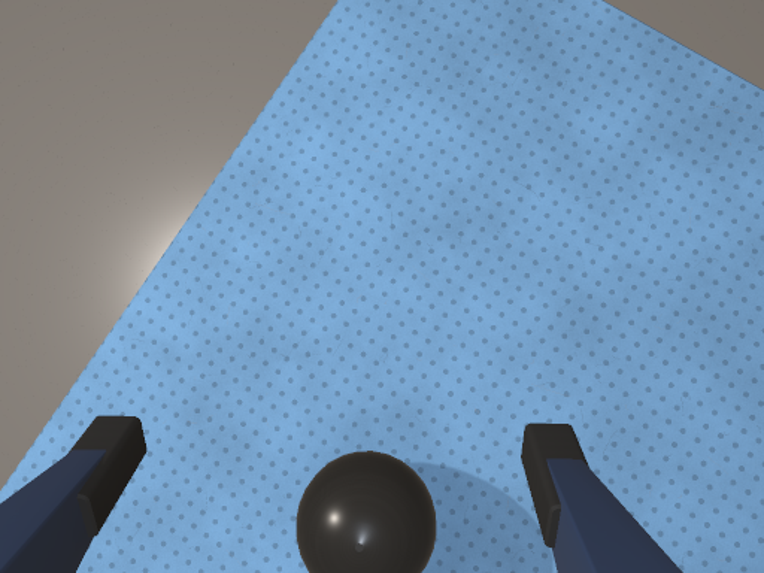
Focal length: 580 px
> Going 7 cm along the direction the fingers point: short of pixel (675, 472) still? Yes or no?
Yes
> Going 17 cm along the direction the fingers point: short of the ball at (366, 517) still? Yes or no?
No
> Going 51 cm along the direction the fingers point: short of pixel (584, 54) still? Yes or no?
No
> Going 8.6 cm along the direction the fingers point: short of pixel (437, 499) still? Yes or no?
Yes
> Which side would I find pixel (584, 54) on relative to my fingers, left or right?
right
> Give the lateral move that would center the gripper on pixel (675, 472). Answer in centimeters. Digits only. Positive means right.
+15.9
